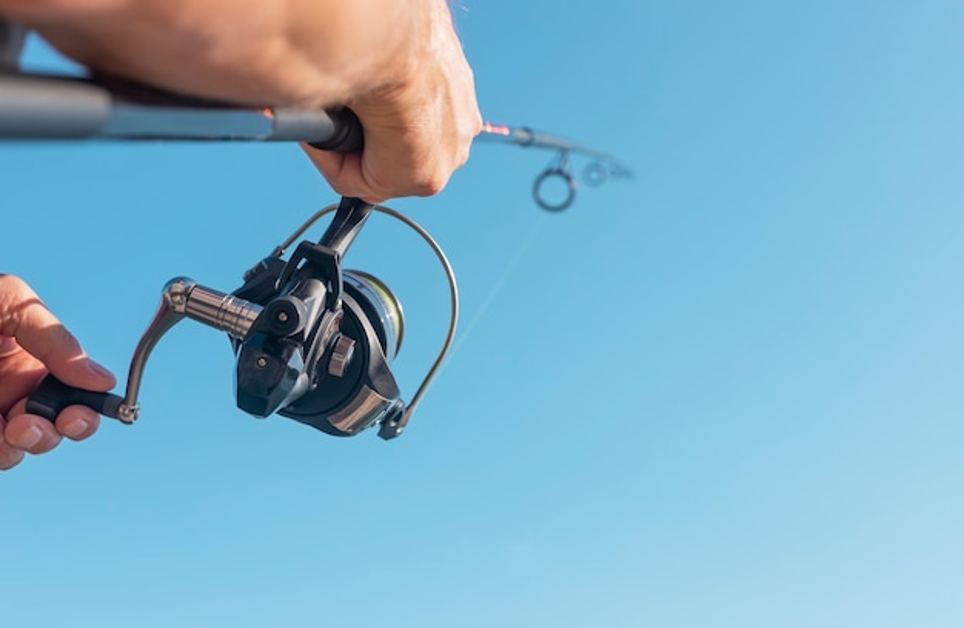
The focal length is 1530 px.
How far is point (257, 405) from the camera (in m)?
0.542
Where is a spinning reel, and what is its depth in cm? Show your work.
Pixel: (291, 337)
Opposite edges: (33, 393), (458, 307)
Apparent size = sqrt((458 - 33)^2 + (393 - 307)^2) = 434 px
Actual size ≈ 16.0 cm
Depth = focal length * actual size / apparent size = 1530 * 16.0 / 434 = 56.4 cm
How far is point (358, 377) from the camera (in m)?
0.591
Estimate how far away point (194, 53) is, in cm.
35.7
